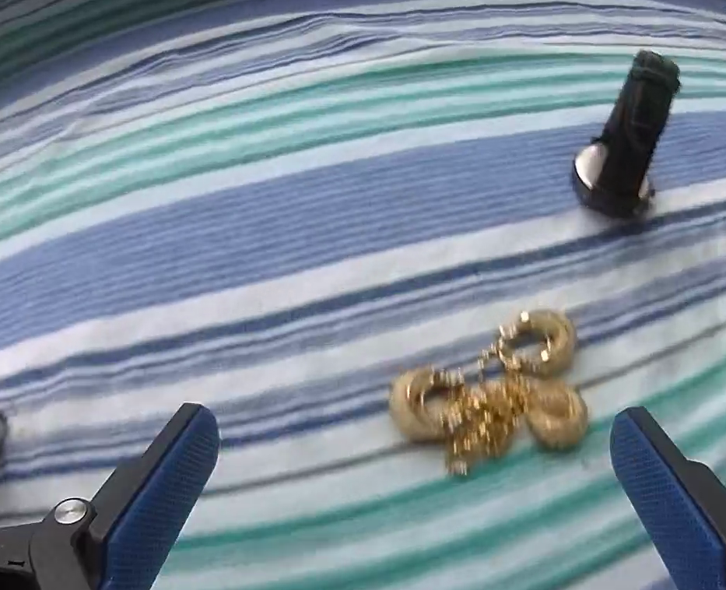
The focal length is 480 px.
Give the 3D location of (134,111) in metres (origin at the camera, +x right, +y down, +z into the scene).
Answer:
(-0.133, -0.102, 0.238)

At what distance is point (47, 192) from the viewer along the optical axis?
212 mm

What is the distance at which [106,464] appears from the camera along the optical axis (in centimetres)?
14.5

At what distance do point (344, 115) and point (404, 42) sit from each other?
7.5cm

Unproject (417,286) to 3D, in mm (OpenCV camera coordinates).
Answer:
(20, -3, 175)

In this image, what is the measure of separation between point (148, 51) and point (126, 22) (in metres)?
0.067

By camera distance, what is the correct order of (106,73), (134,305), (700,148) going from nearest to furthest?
1. (134,305)
2. (700,148)
3. (106,73)

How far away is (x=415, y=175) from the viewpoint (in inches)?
7.95

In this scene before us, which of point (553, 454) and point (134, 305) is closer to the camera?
point (553, 454)

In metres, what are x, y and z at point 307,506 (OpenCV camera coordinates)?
(-0.018, 0.065, 0.138)

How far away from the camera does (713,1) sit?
32.0cm

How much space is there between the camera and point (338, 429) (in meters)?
0.150

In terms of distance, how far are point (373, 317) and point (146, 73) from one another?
0.221 meters

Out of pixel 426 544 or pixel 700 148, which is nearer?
pixel 426 544

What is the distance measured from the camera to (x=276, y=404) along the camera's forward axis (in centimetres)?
15.5

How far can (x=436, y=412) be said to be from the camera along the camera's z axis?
146 mm

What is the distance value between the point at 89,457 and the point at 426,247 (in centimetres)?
15.0

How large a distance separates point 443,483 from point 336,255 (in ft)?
0.302

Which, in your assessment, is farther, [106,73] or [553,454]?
[106,73]

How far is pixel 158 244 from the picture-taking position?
0.623 feet

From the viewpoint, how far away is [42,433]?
149 millimetres

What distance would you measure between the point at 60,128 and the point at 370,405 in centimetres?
24.7

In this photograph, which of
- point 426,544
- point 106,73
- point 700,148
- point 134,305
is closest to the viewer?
point 426,544
